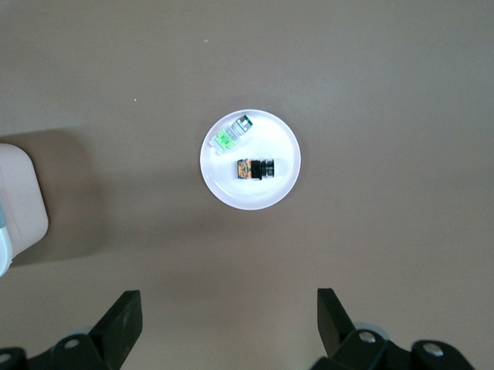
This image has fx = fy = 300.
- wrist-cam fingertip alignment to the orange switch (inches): right 1.2, up 1.9
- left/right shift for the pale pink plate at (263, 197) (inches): right 1.7
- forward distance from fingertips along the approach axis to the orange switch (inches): 14.9
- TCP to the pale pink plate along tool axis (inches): 16.0
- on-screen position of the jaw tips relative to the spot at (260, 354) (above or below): above
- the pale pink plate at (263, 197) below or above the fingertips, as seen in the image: above
